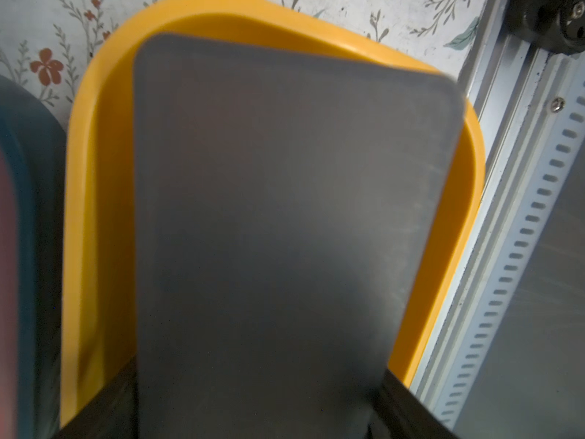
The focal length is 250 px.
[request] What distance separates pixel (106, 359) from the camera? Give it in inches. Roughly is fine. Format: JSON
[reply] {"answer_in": 3}
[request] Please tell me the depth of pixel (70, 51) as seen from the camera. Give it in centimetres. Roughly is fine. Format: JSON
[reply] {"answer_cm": 10}
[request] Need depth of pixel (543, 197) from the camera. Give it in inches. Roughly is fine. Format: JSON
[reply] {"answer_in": 9}
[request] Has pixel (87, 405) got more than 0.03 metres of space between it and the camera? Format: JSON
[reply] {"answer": true}
